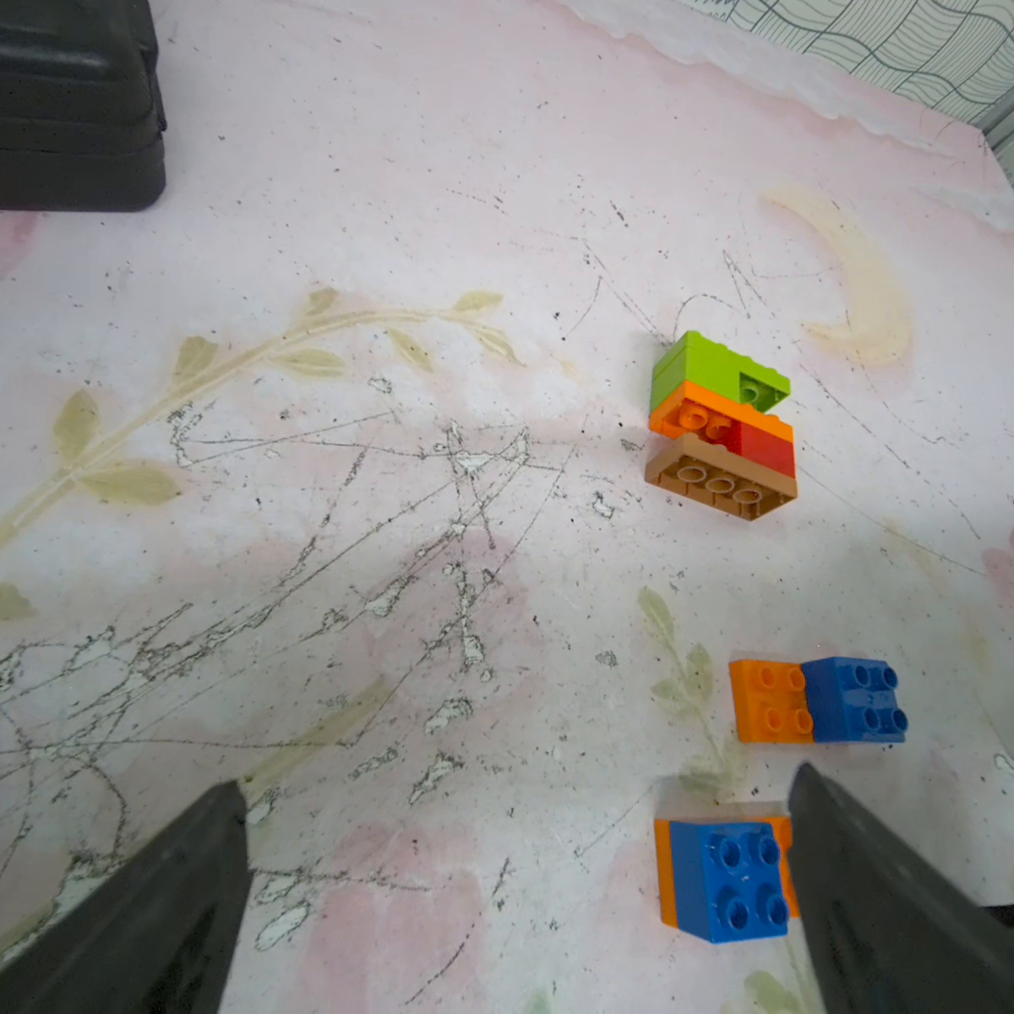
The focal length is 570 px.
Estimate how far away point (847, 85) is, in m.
0.547
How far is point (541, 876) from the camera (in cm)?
19.7
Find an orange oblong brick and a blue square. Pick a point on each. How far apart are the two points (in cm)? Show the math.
Orange oblong brick: at (766, 684), depth ≈ 24.3 cm
Blue square: at (857, 712), depth ≈ 23.4 cm
Gap across the image ≈ 3.4 cm
Depth gap = 24.3 - 23.4 = 0.9 cm
Distance = sqrt(gap across the image^2 + depth gap^2) = sqrt(3.4^2 + 0.9^2) = 3.5 cm
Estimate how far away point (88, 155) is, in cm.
20.3
